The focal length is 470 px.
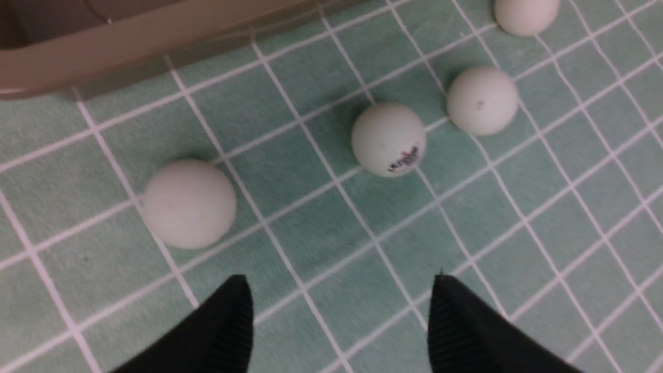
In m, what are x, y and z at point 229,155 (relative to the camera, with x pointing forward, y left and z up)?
(0.249, 0.055, 0.020)

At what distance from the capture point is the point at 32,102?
0.226 m

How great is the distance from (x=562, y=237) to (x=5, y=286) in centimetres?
30.5

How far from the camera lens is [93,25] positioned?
24.3 cm

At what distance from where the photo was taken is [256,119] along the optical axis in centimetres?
25.8

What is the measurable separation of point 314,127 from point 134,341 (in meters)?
0.142

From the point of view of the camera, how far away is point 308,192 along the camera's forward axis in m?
0.257

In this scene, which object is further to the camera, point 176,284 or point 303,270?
point 303,270

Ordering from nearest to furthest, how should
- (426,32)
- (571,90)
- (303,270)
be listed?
(303,270) → (426,32) → (571,90)

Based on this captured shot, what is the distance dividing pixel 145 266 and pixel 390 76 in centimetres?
17.9

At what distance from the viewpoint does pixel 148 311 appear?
21.9cm

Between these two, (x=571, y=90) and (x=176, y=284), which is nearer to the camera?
(x=176, y=284)

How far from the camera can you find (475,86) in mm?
267

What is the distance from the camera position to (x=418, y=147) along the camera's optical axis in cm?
24.5

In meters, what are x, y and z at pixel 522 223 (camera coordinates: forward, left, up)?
(0.294, -0.118, -0.020)

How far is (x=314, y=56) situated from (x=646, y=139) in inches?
9.96

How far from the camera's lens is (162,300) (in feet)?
0.726

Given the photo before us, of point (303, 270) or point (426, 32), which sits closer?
point (303, 270)

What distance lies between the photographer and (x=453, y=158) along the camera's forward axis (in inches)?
11.46

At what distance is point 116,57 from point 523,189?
0.247 meters

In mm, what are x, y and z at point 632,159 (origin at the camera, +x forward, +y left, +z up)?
(335, -213, 23)

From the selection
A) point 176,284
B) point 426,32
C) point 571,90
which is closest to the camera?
point 176,284

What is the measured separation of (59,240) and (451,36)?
10.23 inches
